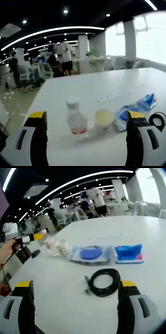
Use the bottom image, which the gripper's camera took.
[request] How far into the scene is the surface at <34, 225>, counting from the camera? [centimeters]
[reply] approximately 415.9 cm
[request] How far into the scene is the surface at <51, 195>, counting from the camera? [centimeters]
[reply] approximately 360.4 cm
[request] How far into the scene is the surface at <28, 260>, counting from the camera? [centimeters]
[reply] approximately 49.5 cm
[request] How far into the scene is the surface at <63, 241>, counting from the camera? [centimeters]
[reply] approximately 41.8 cm
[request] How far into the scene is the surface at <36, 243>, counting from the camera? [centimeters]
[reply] approximately 180.2 cm
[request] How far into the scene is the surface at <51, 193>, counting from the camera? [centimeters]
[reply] approximately 324.4 cm
